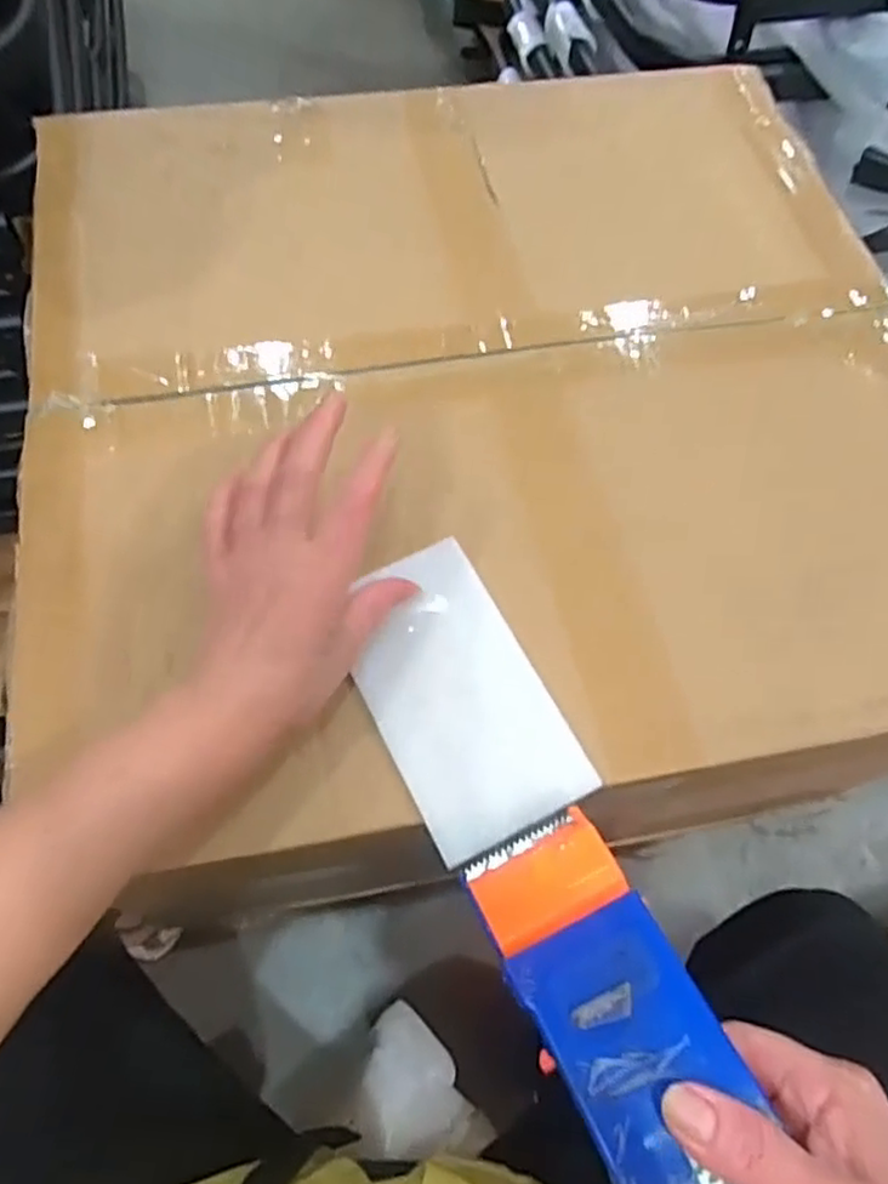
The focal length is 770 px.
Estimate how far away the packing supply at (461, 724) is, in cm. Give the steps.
Edge pixels: (384, 567), (528, 829)
Physical size ~ 14.1 cm
Size in pixels = sqrt((528 - 384)**2 + (829 - 567)**2) = 299 px
Depth = focal length * physical size / size in pixels = 770 * 14.1 / 299 = 36.3 cm
